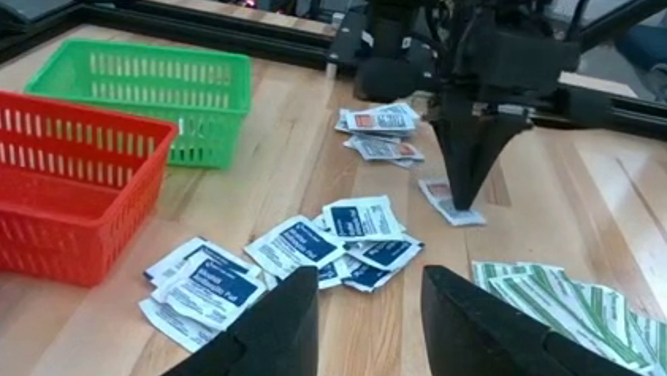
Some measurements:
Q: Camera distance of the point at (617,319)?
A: 315 millimeters.
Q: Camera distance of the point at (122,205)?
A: 280 millimeters.
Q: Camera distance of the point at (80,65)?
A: 429 millimeters.
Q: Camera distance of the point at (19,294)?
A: 272 millimeters.
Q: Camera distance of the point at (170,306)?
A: 279 millimeters.
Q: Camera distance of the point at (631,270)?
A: 379 millimeters.
